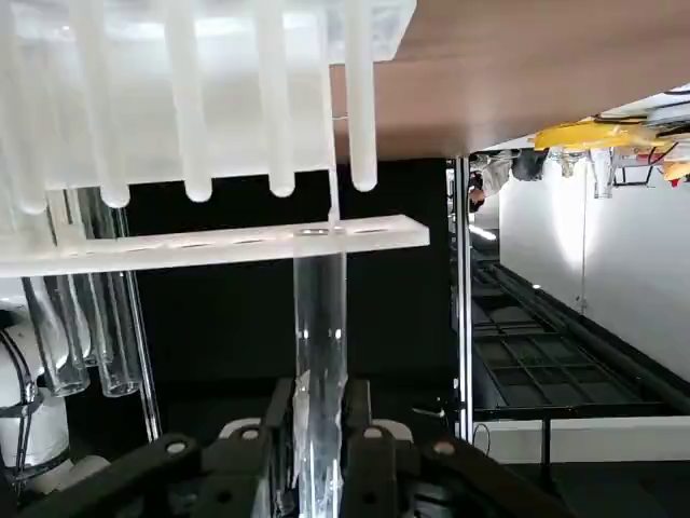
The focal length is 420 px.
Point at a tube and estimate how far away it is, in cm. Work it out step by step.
Location: (319, 275)
Opposite edges: (297, 385), (344, 385)
Apparent size = 344 - 297 = 47 px
True size: about 1.6 cm
Depth = focal length * true size / apparent size = 420 * 1.6 / 47 = 14.3 cm
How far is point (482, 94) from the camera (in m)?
0.372
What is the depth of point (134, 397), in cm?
148.2
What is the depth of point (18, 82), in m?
0.162
